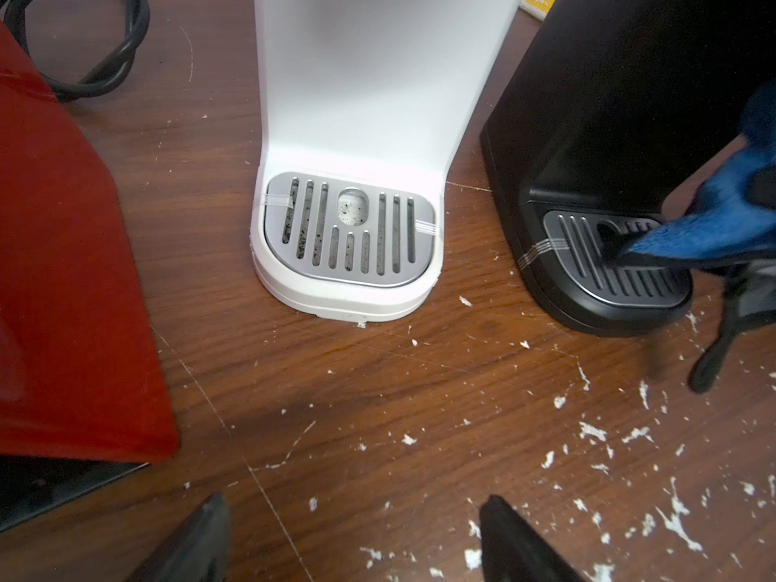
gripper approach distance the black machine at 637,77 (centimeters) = 13.8
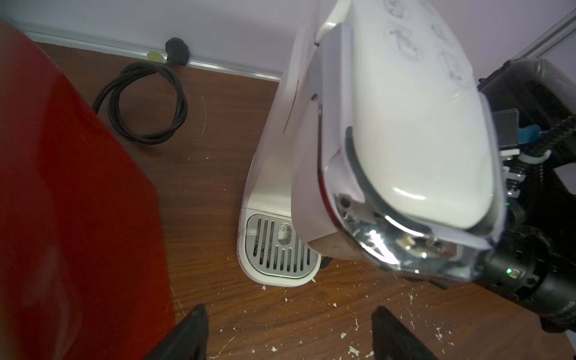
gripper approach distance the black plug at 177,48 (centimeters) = 34.0
